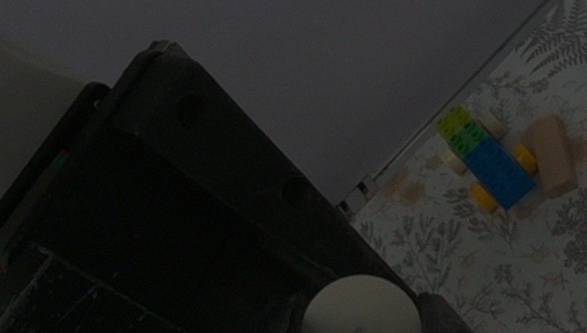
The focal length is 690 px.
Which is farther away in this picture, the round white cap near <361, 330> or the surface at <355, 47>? surface at <355, 47>
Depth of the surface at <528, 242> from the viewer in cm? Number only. 54.1
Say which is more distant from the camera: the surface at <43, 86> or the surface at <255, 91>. surface at <255, 91>
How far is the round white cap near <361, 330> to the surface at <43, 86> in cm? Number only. 9.2
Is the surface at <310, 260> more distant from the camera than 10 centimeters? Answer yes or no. yes
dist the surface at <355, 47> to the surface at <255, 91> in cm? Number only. 11.7
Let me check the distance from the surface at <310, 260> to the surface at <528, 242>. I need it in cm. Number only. 41.9
